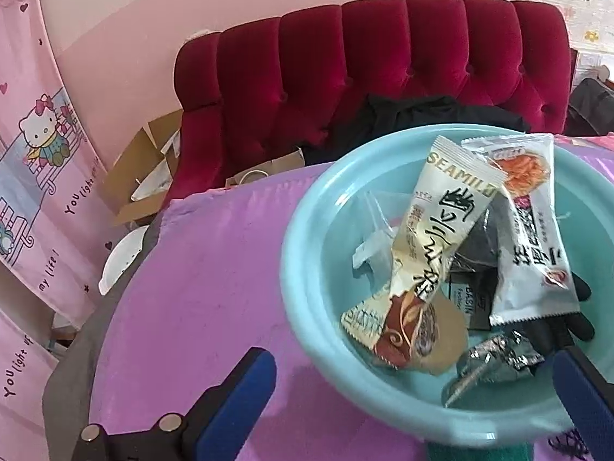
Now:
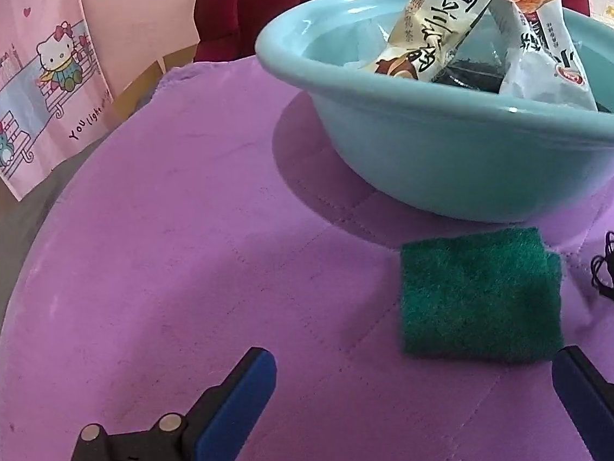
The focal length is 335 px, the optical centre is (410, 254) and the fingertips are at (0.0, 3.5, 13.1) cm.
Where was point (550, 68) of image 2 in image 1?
[538, 279]
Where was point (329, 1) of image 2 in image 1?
[328, 180]
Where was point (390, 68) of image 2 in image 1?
[402, 307]
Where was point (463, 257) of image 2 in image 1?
[469, 459]
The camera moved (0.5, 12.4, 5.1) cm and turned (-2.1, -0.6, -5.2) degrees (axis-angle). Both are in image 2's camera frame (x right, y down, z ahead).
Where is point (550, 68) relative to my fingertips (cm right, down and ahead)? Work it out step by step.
Match in image 1: (538, 279)
Lens distortion: too large to triangulate
Depth ~ 15.9 cm
Right of the camera ~ 8.0 cm
Down from the camera ~ -10.7 cm
Offset = (right, down, depth) - fingertips = (8.0, -10.7, 15.9) - (0.0, 3.5, 13.1) = (8.0, -14.2, 2.8) cm
Between the fingers? no
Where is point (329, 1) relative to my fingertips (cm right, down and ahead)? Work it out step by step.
Match in image 1: (328, 180)
Lens distortion: too large to triangulate
Depth ~ 19.5 cm
Right of the camera ~ -6.2 cm
Down from the camera ~ -19.2 cm
Offset = (right, down, depth) - fingertips = (-6.2, -19.2, 19.5) - (0.0, 3.5, 13.1) = (-6.2, -22.7, 6.4) cm
Between the fingers? no
